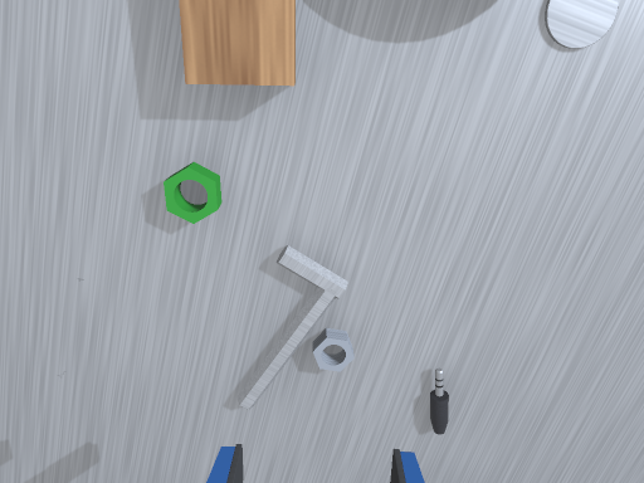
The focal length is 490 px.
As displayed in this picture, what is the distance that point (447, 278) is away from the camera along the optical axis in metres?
0.211

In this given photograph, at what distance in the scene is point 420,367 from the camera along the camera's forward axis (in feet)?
0.745

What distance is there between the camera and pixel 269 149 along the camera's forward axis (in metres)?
0.189

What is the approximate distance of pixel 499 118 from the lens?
7.39 inches

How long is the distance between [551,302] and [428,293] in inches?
2.18

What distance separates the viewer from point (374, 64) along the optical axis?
17.9 cm

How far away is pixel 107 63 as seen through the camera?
17.7 centimetres

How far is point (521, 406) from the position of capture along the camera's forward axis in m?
0.237

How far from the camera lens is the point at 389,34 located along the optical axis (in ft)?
0.577

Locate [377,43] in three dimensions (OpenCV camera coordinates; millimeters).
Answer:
(20, -71, 177)

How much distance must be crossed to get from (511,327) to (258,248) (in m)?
0.118

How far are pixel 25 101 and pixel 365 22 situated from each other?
0.127 metres

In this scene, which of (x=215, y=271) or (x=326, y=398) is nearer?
(x=215, y=271)

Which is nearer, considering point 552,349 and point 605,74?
point 605,74

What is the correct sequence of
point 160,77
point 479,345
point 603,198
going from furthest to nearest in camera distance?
point 479,345 → point 603,198 → point 160,77

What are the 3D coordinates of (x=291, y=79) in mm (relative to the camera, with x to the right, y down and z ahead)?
(-10, -54, 163)

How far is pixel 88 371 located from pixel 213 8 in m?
0.165
